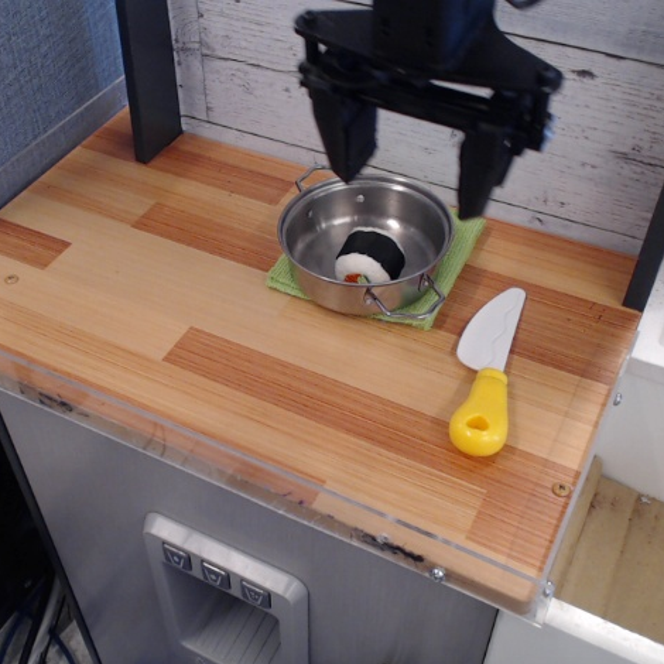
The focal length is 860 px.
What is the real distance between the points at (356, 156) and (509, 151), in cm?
7.0
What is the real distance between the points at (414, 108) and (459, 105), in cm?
1.8
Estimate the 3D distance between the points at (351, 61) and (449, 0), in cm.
6.1
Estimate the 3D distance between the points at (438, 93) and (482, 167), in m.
0.03
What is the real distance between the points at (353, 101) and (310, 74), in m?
0.02
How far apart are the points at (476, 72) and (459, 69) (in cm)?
0.6
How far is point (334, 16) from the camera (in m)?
0.33
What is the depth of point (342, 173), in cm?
36.1
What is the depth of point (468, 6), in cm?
29.7
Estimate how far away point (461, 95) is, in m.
0.32
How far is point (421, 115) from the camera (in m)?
0.32
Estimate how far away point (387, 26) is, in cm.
29.4
